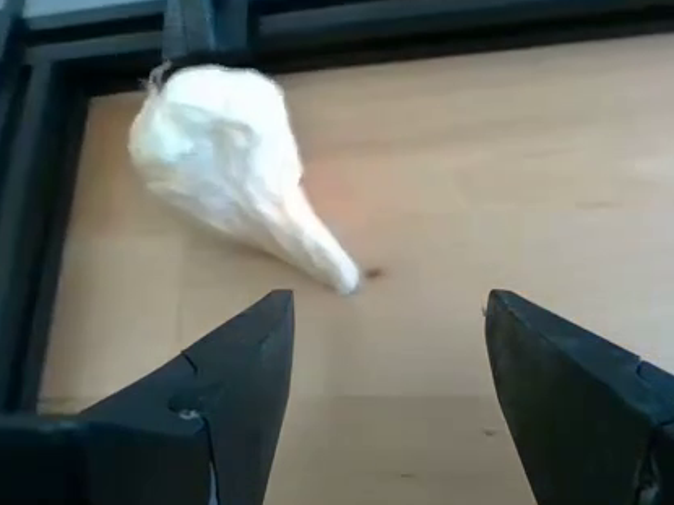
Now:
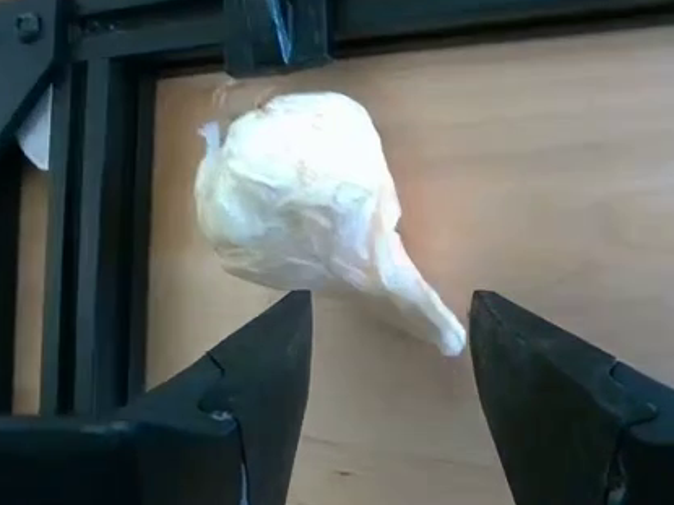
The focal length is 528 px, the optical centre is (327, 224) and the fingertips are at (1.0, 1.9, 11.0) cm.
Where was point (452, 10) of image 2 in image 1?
[347, 28]
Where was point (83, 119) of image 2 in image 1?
[21, 111]
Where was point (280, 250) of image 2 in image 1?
[202, 169]
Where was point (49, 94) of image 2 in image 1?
out of view
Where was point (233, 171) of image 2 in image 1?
[170, 101]
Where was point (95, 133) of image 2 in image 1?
[30, 122]
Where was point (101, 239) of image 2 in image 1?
[22, 210]
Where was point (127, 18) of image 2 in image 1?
[73, 36]
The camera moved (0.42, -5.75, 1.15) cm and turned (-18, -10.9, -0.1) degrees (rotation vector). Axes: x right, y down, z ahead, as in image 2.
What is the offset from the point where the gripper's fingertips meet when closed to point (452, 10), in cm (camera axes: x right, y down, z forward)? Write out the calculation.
Match in image 1: (347, 28)
Lens distortion: small
Without the rotation = (347, 28) rotated by (18, 10.9, 0.1) degrees = (466, -204)
Disparity in y = -204 - 10 = -214 px
Pixels from centre = -204 - 224 = -428 px
Depth = (focal length * move down - pixels from centre * move ahead) / disparity = (528 * (-5.75) - (-428) * 1.15) / (-214) = (-3036 - (-492.2)) / (-214) = -2543.8 / (-214) = 11.9 cm
Right of the camera = (x - centre x) * depth / focal length = (452 - 327) * 11.9 / 528 = 2.8 cm
Down from the camera = (y - centre y) * depth / focal length = (10 - 224) * 11.9 / 528 = -4.8 cm
Offset = (right, down, depth) - fingertips = (2.8, -4.8, 11.9) - (1.0, 1.9, 11.0) = (1.8, -6.7, 0.9) cm
Between the fingers? no
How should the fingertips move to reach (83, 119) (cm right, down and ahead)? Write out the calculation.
Match in image 1: (21, 111)
Lens distortion: small
Without the rotation = (21, 111) rotated by (18, 10.9, 0.1) degrees = (116, -62)
Disparity in y = -62 - 119 = -181 px
Pixels from centre = -62 - 224 = -286 px
Depth = (focal length * move down - pixels from centre * move ahead) / disparity = (528 * (-5.75) - (-286) * 1.15) / (-181) = (-3036 - (-328.9)) / (-181) = -2707.1 / (-181) = 15.0 cm
Right of the camera = (x - centre x) * depth / focal length = (83 - 327) * 15.0 / 528 = -6.9 cm
Down from the camera = (y - centre y) * depth / focal length = (119 - 224) * 15.0 / 528 = -3.0 cm
Offset = (right, down, depth) - fingertips = (-6.9, -3.0, 15.0) - (1.0, 1.9, 11.0) = (-7.9, -4.9, 4.0) cm
Between the fingers? no
